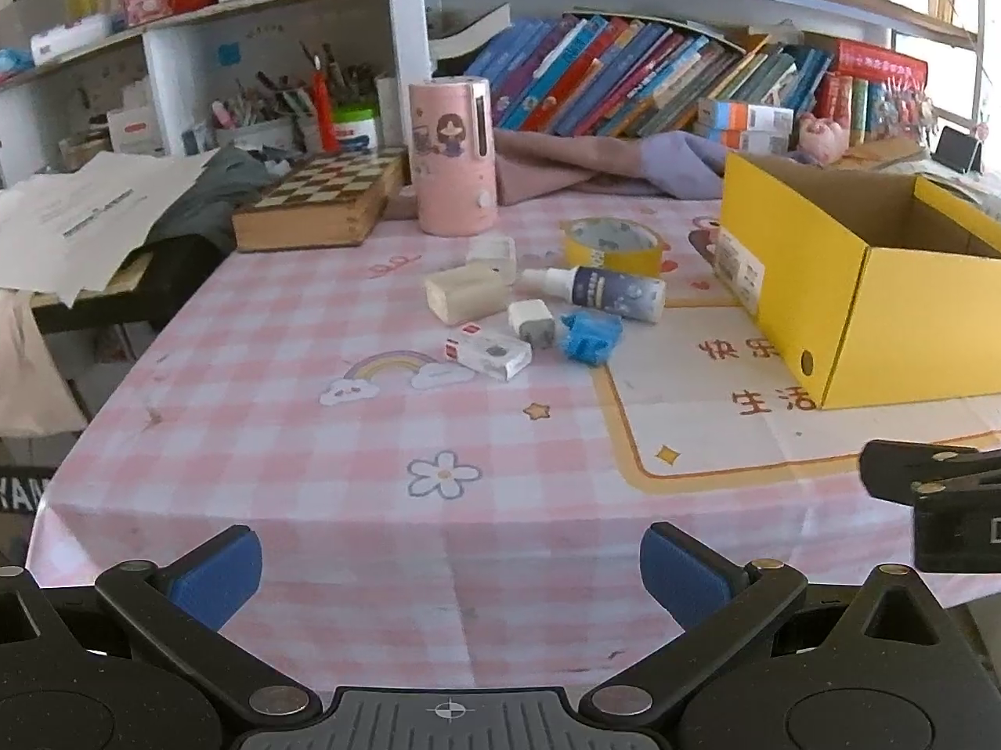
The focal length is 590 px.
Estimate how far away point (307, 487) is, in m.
0.32
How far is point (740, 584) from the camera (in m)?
0.09
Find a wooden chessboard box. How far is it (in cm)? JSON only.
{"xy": [319, 201], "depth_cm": 58.7}
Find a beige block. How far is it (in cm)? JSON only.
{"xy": [468, 293], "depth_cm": 44.2}
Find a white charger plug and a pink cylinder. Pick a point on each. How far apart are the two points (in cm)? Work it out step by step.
White charger plug: at (531, 322), depth ≈ 40.2 cm
Pink cylinder: at (453, 156), depth ≈ 54.8 cm
Difference across the image ≈ 19.2 cm
Depth difference = 54.8 - 40.2 = 14.6 cm
Straight-line distance = √(difference across the image² + depth difference²) = √(19.2² + 14.6²) = 24.1 cm
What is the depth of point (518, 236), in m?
0.59
